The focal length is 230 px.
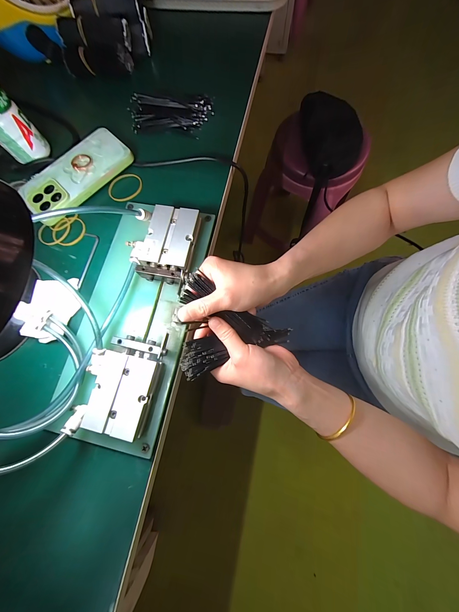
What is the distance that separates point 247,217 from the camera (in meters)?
0.917

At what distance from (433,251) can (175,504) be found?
1622 mm

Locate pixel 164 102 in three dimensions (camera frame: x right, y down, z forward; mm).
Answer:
(-95, -299, 340)

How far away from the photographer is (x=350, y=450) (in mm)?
241

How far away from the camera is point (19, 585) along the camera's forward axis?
0.758 ft

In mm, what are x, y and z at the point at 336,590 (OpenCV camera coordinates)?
(464, 1235, 1006)

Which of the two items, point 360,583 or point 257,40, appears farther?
point 360,583

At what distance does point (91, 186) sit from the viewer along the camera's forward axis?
31.2 cm

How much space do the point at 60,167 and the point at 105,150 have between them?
0.066m

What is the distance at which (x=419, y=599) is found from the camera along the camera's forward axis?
3.143 ft

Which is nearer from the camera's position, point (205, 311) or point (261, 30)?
point (205, 311)

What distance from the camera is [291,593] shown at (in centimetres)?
106.6

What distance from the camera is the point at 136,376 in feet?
0.752

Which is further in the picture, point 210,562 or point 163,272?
point 210,562

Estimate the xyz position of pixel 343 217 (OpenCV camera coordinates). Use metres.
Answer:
(0.142, -0.111, 0.289)

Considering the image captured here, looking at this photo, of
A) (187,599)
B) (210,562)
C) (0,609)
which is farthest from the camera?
(210,562)

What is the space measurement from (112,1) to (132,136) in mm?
208

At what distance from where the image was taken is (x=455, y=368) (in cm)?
19.9

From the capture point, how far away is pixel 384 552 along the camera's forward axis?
43.03 inches

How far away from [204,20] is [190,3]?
0.112 feet

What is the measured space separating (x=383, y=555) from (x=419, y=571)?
5.39 inches

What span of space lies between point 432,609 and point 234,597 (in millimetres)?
810

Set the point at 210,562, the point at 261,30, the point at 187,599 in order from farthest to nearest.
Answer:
the point at 210,562
the point at 187,599
the point at 261,30
